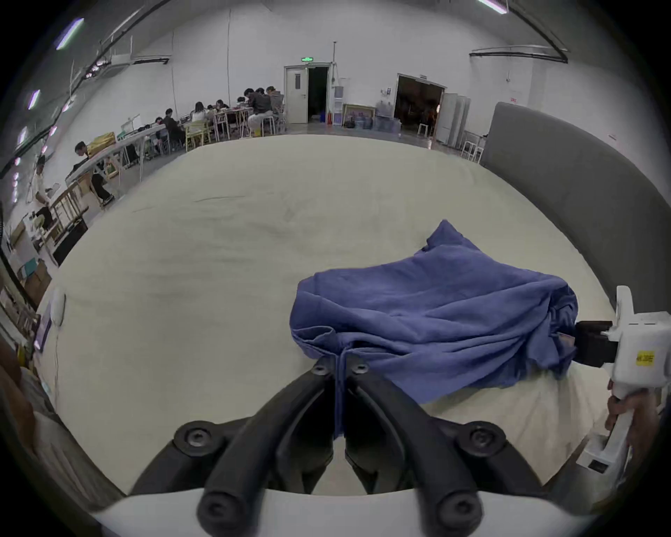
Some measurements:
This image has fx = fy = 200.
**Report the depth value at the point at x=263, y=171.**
51.7 cm or so.

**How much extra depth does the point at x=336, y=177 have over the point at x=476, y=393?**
34.4 cm more distance.

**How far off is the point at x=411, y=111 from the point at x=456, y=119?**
They're about 179.5 cm apart.

